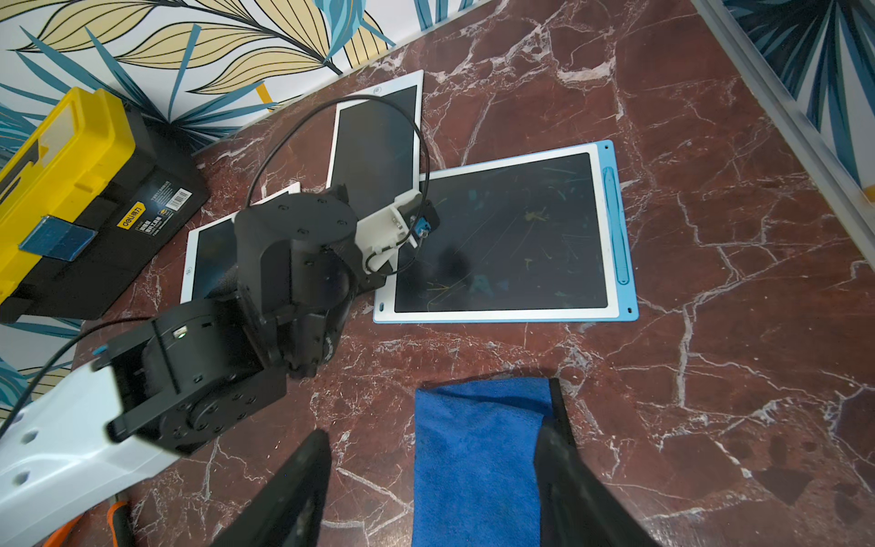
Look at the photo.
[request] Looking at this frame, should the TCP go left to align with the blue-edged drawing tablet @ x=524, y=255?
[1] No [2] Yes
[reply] 1
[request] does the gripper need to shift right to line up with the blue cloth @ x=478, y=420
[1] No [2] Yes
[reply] 2
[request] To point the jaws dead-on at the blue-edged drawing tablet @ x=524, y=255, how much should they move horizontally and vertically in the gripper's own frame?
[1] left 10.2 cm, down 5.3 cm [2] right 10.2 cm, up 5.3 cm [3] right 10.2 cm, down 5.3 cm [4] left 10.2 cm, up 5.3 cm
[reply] 3
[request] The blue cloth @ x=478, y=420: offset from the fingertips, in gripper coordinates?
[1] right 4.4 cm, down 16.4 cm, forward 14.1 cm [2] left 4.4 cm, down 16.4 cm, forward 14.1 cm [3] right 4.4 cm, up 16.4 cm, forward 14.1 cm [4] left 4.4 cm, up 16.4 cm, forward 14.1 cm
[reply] 1
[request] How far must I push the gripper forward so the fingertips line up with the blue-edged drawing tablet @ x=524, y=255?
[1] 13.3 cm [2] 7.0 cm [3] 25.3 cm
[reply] 3
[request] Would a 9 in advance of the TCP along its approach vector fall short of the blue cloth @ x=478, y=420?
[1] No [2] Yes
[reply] 1
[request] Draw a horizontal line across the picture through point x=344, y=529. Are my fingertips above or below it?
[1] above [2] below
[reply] 1
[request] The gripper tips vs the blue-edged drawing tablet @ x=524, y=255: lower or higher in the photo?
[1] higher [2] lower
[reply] 2
